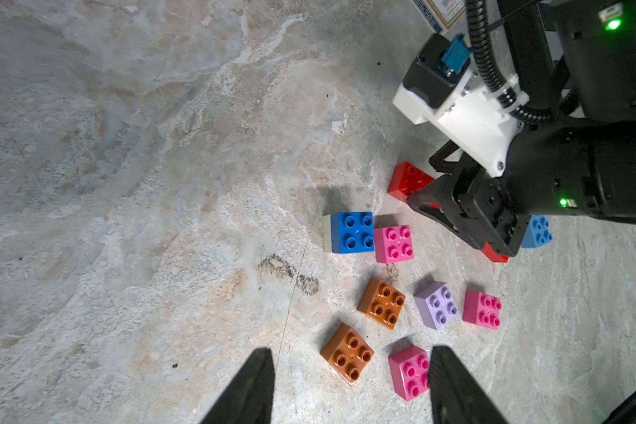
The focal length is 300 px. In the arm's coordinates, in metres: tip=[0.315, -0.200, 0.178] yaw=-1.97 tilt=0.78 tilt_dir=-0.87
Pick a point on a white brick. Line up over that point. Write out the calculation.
White brick: at (327, 234)
Where the gripper would land: (264, 297)
Error right in the image ≈ 0.051 m
Error up in the image ≈ 0.049 m
Image right, in the arm's axes = (cos(yaw), sin(yaw)) = (cos(-1.97), sin(-1.97)) = (-0.389, -0.921)
Image up, in the arm's axes = (-sin(yaw), cos(yaw)) = (0.921, -0.389)
Move = error right · image right + error up · image up = 0.051 · (-0.389, -0.921) + 0.049 · (0.921, -0.389) = (0.025, -0.066) m
Target = tip + move = (0.315, -0.200) + (0.025, -0.066) = (0.340, -0.266) m
Length of the move = √(0.025² + (-0.066)²) = 0.071 m
Already lined up (within 0.02 m)? 0.071 ≥ 0.02, so no
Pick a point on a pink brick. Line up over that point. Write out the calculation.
Pink brick: at (409, 372)
Where the gripper would land: (264, 297)
Error right in the image ≈ 0.131 m
Error up in the image ≈ -0.066 m
Image right, in the arm's axes = (cos(yaw), sin(yaw)) = (cos(-1.97), sin(-1.97)) = (-0.389, -0.921)
Image up, in the arm's axes = (-sin(yaw), cos(yaw)) = (0.921, -0.389)
Move = error right · image right + error up · image up = 0.131 · (-0.389, -0.921) + (-0.066) · (0.921, -0.389) = (-0.112, -0.095) m
Target = tip + move = (0.315, -0.200) + (-0.112, -0.095) = (0.203, -0.295) m
Length of the move = √((-0.112)² + (-0.095)²) = 0.147 m
Already lined up (within 0.02 m)? 0.147 ≥ 0.02, so no
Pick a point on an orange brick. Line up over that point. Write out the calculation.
Orange brick: at (347, 353)
Where the gripper would land: (264, 297)
Error right in the image ≈ 0.068 m
Error up in the image ≈ -0.044 m
Image right, in the arm's axes = (cos(yaw), sin(yaw)) = (cos(-1.97), sin(-1.97)) = (-0.389, -0.921)
Image up, in the arm's axes = (-sin(yaw), cos(yaw)) = (0.921, -0.389)
Move = error right · image right + error up · image up = 0.068 · (-0.389, -0.921) + (-0.044) · (0.921, -0.389) = (-0.067, -0.046) m
Target = tip + move = (0.315, -0.200) + (-0.067, -0.046) = (0.248, -0.246) m
Length of the move = √((-0.067)² + (-0.046)²) = 0.081 m
Already lined up (within 0.02 m)? 0.081 ≥ 0.02, so no
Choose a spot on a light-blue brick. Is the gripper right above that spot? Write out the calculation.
Light-blue brick: at (539, 232)
Where the gripper would land: (264, 297)
Error right in the image ≈ 0.344 m
Error up in the image ≈ 0.060 m
Image right, in the arm's axes = (cos(yaw), sin(yaw)) = (cos(-1.97), sin(-1.97)) = (-0.389, -0.921)
Image up, in the arm's axes = (-sin(yaw), cos(yaw)) = (0.921, -0.389)
Move = error right · image right + error up · image up = 0.344 · (-0.389, -0.921) + 0.060 · (0.921, -0.389) = (-0.079, -0.340) m
Target = tip + move = (0.315, -0.200) + (-0.079, -0.340) = (0.236, -0.540) m
Length of the move = √((-0.079)² + (-0.340)²) = 0.349 m
Lined up (within 0.02 m)? 0.349 ≥ 0.02, so no
